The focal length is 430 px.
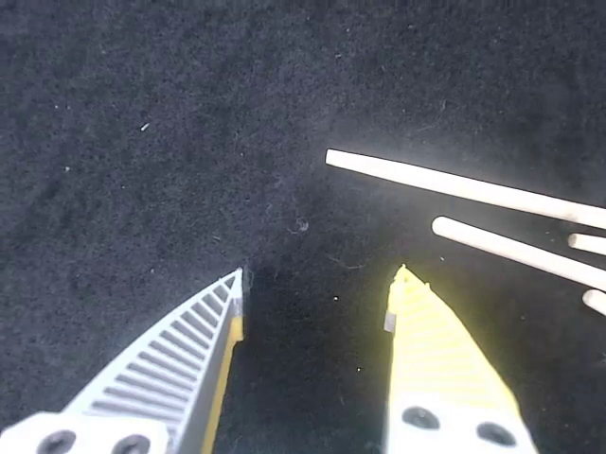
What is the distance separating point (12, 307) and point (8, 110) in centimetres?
5.1

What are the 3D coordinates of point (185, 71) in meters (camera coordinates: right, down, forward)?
(-0.030, -0.039, 0.109)

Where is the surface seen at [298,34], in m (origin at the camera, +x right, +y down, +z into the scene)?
(-0.001, -0.049, 0.110)

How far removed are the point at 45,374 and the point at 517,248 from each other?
0.13 meters

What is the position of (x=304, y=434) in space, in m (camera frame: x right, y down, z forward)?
(0.000, 0.054, 0.111)

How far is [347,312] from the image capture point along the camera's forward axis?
0.11m

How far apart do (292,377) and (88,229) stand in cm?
6.5

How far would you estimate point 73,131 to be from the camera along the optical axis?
0.358 ft

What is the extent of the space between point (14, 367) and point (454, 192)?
0.12 meters

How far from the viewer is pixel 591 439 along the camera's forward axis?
0.11m

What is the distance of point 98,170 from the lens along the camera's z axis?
4.31 inches

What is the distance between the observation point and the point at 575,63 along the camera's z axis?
112mm

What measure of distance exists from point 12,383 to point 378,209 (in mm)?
104

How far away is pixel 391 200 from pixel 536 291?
0.04m

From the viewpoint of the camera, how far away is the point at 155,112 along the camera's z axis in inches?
4.31

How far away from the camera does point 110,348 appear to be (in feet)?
0.36

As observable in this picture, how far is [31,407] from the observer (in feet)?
0.36

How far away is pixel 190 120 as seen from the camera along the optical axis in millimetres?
110
